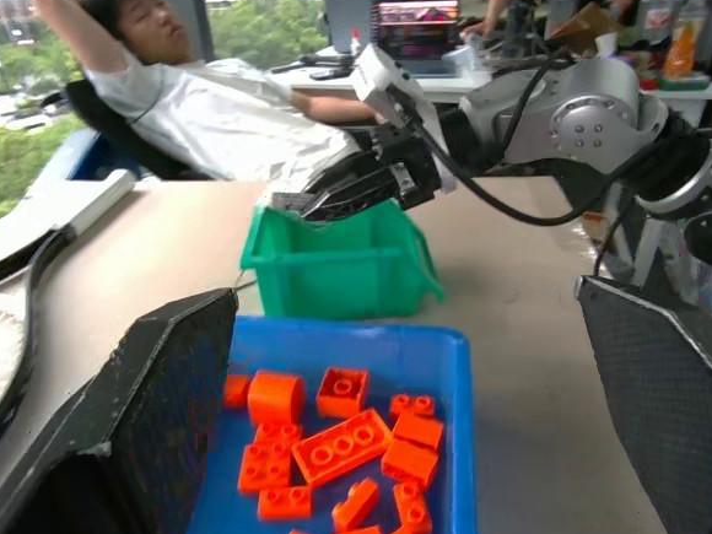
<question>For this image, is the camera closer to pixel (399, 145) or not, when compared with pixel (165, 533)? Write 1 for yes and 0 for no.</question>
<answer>0</answer>
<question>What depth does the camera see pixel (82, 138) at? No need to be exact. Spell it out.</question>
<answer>forty inches</answer>
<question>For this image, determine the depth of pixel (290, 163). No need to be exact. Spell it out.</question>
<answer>forty-one inches</answer>
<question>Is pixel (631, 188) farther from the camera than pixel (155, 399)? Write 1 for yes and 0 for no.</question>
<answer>1</answer>
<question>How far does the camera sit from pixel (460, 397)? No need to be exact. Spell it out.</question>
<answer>eleven inches</answer>
